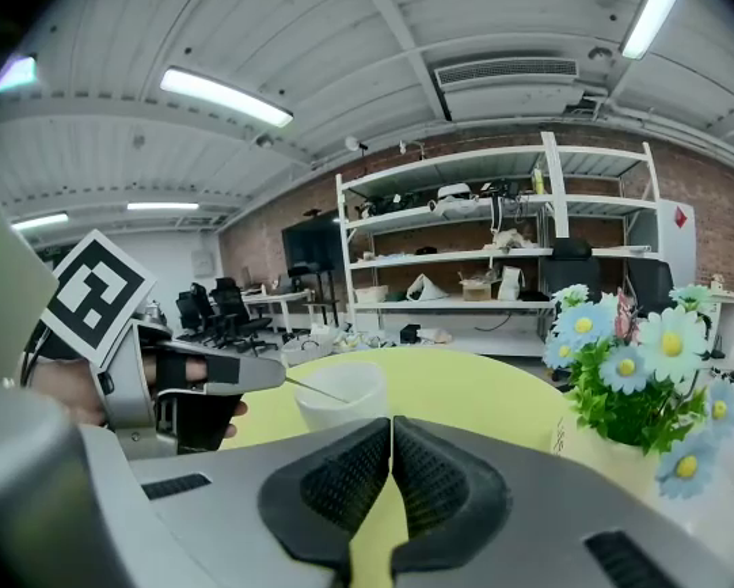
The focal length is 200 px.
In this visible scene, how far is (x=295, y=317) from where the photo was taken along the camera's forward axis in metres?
3.951

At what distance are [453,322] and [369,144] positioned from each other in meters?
2.729

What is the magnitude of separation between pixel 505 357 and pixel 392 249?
193.4 cm

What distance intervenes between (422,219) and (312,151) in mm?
2463

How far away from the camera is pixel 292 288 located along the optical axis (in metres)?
3.554

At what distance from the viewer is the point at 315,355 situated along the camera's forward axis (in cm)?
173.0

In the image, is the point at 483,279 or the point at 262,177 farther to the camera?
the point at 262,177

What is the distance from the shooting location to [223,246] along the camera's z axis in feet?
17.492

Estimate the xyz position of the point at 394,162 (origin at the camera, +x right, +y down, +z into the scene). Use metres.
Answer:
(0.338, -1.854, 2.645)

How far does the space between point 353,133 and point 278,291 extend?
9.527 ft

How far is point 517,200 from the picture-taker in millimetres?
1375

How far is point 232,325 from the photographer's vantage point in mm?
2711

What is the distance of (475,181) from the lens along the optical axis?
2088 mm

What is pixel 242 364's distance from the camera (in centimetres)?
14.6

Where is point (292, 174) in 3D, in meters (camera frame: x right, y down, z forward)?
(-1.393, -2.193, 3.501)

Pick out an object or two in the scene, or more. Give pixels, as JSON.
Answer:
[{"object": "spoon", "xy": [316, 390]}]

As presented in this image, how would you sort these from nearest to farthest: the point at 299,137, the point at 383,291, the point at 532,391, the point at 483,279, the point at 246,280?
the point at 532,391 → the point at 483,279 → the point at 383,291 → the point at 299,137 → the point at 246,280

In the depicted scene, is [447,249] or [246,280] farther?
[246,280]
